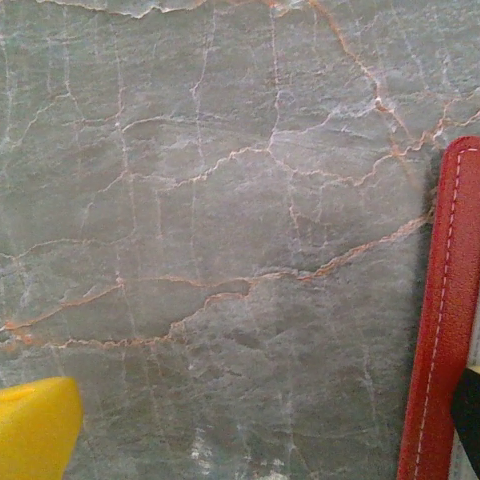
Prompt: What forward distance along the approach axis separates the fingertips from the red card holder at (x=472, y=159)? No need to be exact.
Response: 1 inch

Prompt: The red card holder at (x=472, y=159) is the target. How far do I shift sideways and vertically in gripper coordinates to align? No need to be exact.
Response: 2 inches right, then 2 inches up

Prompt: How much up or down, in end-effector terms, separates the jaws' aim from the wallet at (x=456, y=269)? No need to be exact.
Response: 1 inch up

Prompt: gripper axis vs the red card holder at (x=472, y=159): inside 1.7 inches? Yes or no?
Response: No

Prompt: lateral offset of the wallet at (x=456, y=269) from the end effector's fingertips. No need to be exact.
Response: 2 inches right

